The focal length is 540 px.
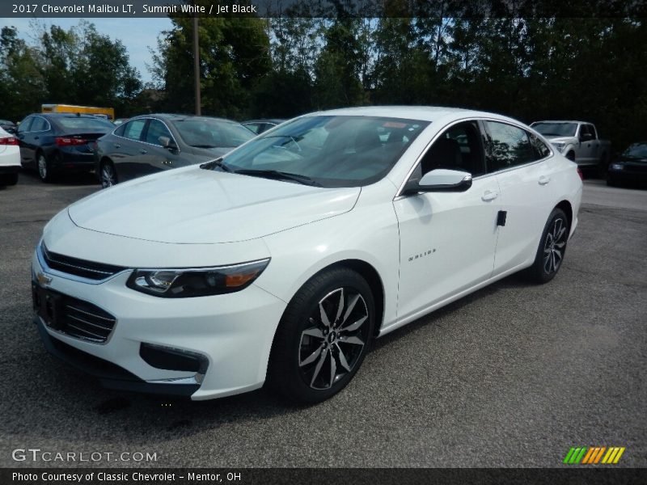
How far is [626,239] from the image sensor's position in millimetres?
7469

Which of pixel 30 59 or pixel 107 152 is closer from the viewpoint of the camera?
pixel 107 152

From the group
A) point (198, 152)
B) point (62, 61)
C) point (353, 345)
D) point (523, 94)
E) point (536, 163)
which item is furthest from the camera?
point (62, 61)

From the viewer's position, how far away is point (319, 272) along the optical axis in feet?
9.03

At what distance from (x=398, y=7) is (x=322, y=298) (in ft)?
124

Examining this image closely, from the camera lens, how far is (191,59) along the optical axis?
113 ft

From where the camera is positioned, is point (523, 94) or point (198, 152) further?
point (523, 94)

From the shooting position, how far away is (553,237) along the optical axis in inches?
202

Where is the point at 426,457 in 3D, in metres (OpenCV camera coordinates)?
(0.47, 0.99, 2.51)

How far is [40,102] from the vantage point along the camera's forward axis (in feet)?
183

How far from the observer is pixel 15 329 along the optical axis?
3732 mm

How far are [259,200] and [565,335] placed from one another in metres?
2.52

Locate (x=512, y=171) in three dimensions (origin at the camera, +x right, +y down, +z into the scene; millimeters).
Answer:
(1527, -572, 4402)

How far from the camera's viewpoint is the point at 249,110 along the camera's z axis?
3734 cm

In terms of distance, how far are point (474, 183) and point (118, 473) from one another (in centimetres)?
290

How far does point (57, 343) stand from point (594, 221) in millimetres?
8447

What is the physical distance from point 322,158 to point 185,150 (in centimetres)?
478

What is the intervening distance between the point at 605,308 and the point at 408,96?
30073 millimetres

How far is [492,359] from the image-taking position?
357cm

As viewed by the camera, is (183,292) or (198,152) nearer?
(183,292)

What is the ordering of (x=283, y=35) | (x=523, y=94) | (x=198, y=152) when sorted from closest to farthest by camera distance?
(x=198, y=152) < (x=523, y=94) < (x=283, y=35)

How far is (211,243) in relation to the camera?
8.29 feet

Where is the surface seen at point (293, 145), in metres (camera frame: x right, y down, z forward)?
(-0.22, -0.71, 3.99)
